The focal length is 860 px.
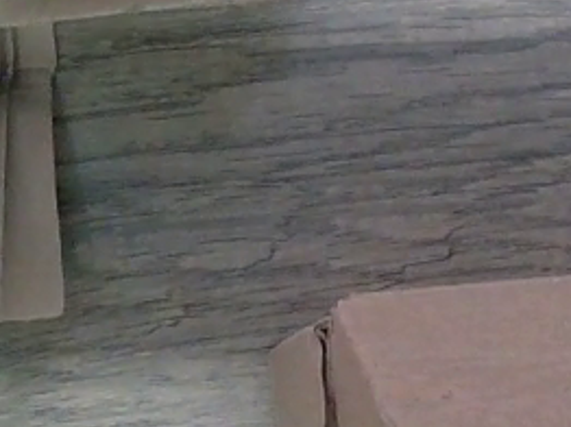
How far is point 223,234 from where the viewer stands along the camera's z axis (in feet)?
0.69

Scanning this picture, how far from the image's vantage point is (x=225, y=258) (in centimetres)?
21.1

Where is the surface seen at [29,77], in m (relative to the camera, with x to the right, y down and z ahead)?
(-0.059, -0.031, 0.212)

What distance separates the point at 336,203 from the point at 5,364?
87 millimetres

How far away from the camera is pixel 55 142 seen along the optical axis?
0.21 m

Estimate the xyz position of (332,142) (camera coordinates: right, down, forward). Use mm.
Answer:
(12, -17, 218)

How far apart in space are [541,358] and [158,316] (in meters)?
0.12

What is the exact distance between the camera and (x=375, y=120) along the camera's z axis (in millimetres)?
220

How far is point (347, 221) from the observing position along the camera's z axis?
215 millimetres

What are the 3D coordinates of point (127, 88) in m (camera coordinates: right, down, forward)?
(-0.038, -0.030, 0.217)

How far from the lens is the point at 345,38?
0.22 metres

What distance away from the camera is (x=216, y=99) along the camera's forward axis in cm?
21.8

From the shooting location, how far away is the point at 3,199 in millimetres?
193

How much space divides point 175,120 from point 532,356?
12.9cm

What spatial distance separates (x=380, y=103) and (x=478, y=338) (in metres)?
0.12

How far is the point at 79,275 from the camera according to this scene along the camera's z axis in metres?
0.21

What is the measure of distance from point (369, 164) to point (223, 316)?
53 millimetres

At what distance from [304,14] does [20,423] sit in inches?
4.77
